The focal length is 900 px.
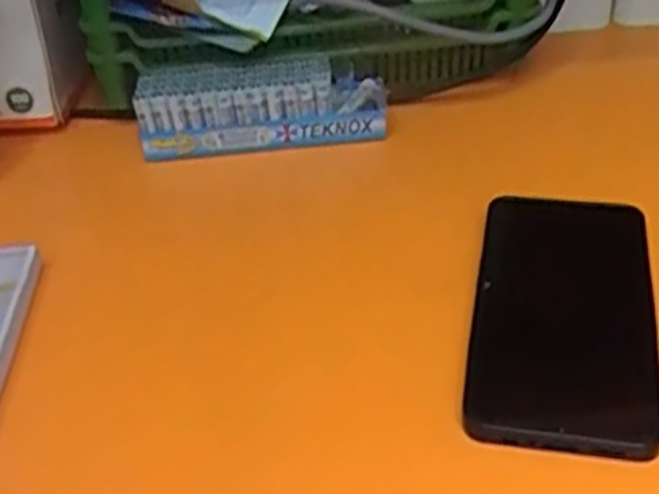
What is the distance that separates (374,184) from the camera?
21.41 inches

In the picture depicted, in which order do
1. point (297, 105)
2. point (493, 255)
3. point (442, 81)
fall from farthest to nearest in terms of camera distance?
point (442, 81) → point (297, 105) → point (493, 255)

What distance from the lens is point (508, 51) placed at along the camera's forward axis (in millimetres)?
595

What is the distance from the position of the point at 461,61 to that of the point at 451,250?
0.432 feet

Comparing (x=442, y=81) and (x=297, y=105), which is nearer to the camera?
(x=297, y=105)

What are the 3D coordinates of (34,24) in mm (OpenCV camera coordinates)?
(-170, -128, 512)

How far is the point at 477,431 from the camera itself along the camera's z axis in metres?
0.363

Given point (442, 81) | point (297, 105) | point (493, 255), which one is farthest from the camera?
point (442, 81)

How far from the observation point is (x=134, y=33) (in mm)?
535

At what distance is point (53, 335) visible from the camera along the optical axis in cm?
43.1

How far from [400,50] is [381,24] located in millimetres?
22

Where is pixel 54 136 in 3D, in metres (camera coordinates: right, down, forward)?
(-0.183, -0.073, 0.593)

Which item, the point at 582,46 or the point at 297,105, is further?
the point at 582,46

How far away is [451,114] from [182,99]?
0.557ft

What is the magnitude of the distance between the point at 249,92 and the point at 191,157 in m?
0.062

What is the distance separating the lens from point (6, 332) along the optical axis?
1.329ft

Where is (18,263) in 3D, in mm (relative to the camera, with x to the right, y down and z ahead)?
(-159, 9, 453)

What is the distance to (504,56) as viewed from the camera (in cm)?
59.5

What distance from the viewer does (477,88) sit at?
58.1 cm

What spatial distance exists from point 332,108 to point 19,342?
23.7 cm

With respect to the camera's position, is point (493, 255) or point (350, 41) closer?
point (493, 255)

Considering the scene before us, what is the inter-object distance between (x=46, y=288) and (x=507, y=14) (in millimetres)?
329

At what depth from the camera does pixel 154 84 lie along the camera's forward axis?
0.528 meters
